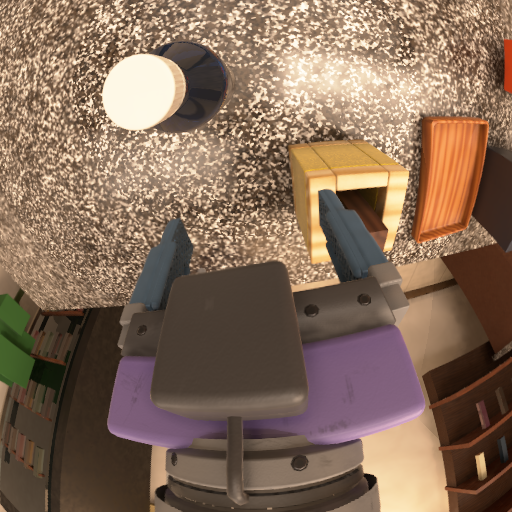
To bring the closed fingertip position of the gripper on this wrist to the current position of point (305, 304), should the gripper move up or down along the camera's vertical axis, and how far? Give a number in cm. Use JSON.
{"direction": "down", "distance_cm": 4.1}

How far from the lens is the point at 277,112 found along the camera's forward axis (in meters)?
0.223

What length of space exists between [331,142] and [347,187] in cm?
10.0

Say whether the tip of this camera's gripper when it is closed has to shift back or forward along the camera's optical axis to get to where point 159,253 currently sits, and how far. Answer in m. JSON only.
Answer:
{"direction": "back", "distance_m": 0.033}

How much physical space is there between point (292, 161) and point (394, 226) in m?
0.134

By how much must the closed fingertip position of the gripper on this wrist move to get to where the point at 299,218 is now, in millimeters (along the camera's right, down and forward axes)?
(58, -22, 122)

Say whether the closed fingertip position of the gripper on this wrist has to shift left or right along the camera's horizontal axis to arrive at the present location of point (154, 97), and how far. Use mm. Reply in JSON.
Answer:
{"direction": "left", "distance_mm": 36}

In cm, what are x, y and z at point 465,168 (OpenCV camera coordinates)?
(35.5, -14.8, 24.8)

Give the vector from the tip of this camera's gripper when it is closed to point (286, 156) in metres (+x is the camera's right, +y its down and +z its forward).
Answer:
(0.041, -0.098, 0.105)

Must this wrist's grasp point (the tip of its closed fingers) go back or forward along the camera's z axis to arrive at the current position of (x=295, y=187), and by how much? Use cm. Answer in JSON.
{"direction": "forward", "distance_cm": 10.6}

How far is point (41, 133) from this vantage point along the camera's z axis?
189 mm

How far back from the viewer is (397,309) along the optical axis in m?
0.071

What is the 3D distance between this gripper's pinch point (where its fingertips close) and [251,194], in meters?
0.152

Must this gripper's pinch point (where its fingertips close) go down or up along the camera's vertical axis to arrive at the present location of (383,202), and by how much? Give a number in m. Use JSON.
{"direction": "up", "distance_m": 0.026}

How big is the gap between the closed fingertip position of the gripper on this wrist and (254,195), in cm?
15.3

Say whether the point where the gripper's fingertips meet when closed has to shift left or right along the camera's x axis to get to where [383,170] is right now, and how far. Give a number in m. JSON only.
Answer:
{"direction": "right", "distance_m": 0.117}

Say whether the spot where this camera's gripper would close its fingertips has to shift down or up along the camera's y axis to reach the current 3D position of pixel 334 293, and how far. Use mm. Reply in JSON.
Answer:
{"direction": "down", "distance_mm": 38}

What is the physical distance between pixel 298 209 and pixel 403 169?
13.6 cm

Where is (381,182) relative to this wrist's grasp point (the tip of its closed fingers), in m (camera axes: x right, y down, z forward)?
(0.115, -0.040, 0.018)

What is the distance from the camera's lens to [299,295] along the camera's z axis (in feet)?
0.241
